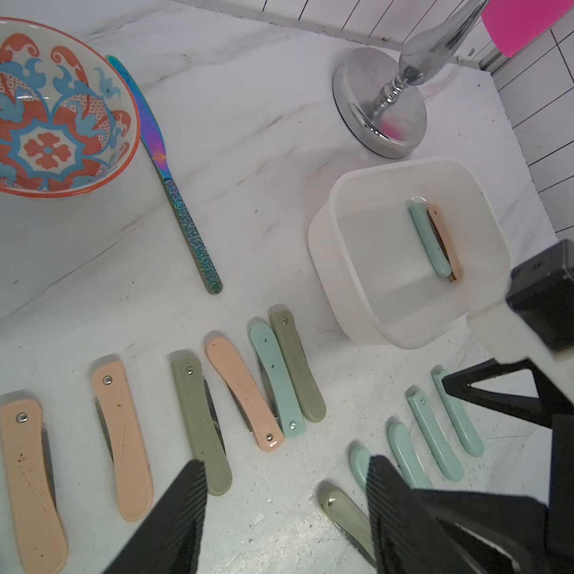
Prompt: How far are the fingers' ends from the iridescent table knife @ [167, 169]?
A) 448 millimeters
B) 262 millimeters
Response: B)

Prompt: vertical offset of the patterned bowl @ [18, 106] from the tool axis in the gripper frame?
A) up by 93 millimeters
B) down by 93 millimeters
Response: A)

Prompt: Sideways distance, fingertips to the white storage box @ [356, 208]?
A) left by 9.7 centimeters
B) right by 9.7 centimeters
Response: B)

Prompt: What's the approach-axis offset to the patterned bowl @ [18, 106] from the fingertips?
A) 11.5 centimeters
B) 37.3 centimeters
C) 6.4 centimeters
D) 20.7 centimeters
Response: D)

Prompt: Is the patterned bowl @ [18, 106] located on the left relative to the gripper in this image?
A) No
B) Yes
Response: B)

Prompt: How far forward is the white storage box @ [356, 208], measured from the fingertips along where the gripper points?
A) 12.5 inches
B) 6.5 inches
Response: A)

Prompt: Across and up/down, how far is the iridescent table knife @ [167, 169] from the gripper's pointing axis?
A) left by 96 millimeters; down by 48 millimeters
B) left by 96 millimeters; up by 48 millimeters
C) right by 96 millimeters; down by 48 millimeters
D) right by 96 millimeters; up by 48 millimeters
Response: B)

